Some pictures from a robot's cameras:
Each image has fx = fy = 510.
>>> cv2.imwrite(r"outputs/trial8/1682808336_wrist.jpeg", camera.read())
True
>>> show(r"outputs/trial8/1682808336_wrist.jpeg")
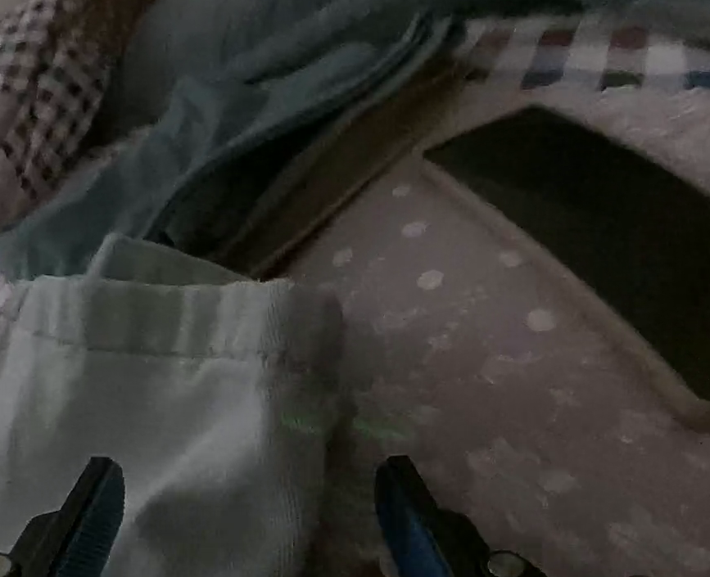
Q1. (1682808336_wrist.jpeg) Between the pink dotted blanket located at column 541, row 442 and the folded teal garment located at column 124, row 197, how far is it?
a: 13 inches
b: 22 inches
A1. a

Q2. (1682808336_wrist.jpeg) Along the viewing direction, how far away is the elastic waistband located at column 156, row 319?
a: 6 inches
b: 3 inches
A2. a

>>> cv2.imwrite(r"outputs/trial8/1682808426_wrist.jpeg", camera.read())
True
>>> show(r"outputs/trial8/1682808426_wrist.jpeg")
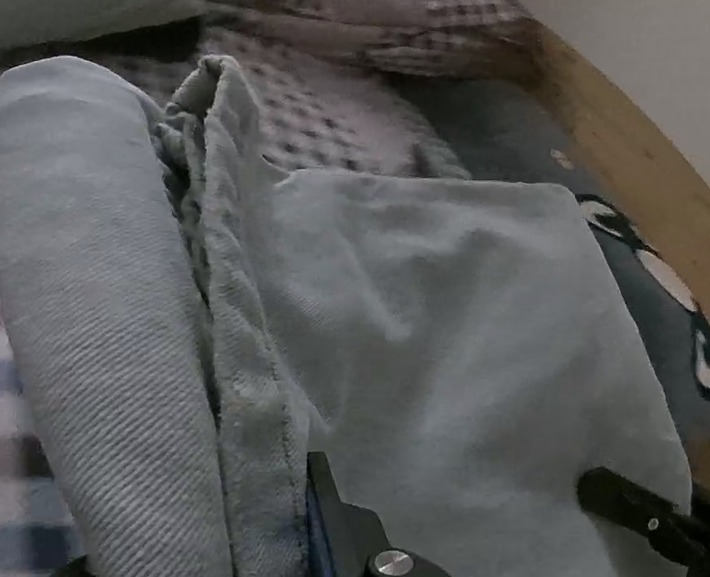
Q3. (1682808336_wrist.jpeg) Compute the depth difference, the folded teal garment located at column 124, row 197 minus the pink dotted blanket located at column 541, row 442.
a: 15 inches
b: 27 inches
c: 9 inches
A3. c

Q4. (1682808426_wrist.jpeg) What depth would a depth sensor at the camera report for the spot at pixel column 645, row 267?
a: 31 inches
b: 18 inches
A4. a

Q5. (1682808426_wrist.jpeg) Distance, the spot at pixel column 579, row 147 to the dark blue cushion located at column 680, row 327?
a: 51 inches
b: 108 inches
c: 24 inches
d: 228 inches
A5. c

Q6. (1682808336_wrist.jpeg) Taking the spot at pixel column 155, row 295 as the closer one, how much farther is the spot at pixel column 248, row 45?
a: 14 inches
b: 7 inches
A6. a

